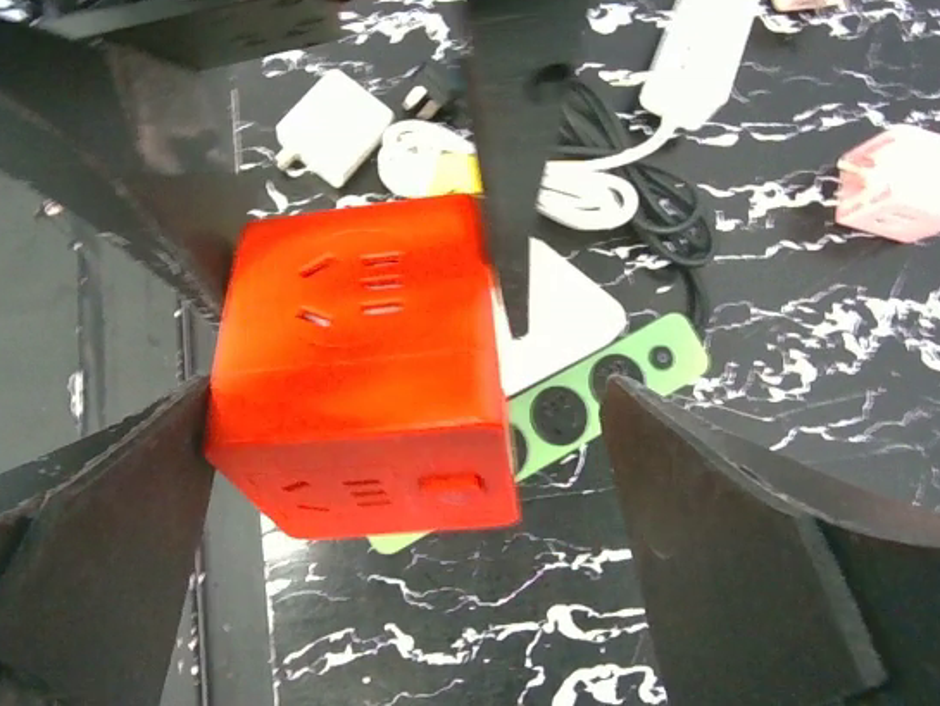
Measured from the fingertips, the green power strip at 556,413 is 29.1cm away.
